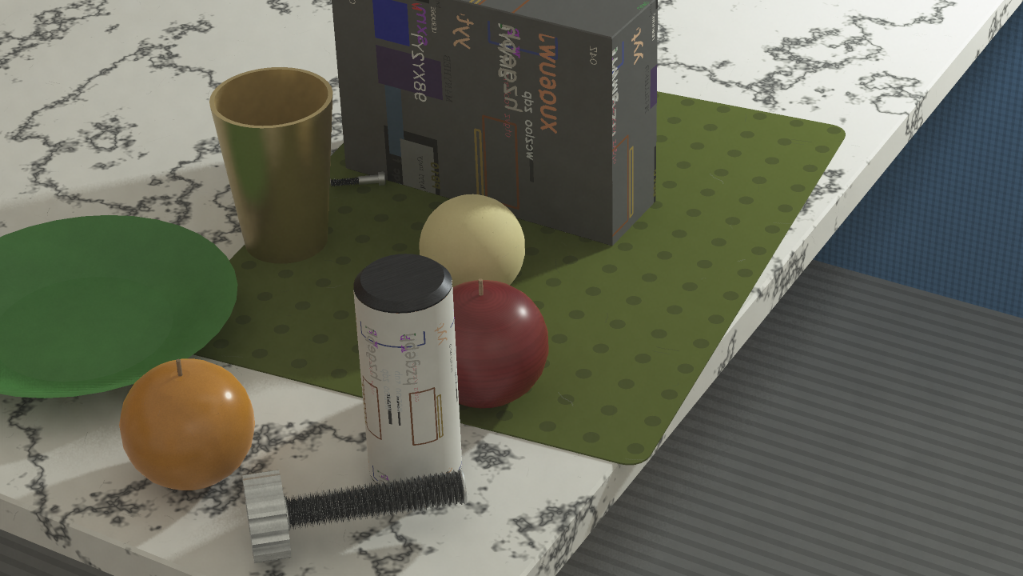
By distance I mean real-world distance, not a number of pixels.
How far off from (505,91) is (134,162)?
0.295 meters

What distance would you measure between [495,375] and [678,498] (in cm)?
124.0

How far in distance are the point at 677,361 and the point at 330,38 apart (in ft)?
1.613

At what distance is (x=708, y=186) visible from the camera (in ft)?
4.802

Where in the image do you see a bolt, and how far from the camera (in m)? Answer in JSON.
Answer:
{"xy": [360, 180], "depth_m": 1.472}

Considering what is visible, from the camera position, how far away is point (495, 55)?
4.509 feet

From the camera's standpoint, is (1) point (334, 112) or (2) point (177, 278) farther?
(1) point (334, 112)

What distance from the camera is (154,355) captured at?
1312mm

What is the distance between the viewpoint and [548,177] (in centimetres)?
140.4

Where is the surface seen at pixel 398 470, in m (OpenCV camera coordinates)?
(-0.063, 0.101, 1.191)

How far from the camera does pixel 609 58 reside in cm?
132.8

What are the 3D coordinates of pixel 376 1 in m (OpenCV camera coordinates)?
(-0.088, -0.187, 1.402)

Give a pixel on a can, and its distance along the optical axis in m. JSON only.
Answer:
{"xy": [408, 367], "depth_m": 1.149}

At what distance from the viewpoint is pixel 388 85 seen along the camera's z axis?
1.435 metres

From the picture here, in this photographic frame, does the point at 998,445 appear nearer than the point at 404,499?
No

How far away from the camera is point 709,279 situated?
1.372 meters

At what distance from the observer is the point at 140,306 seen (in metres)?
1.358

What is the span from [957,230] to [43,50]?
138.5cm
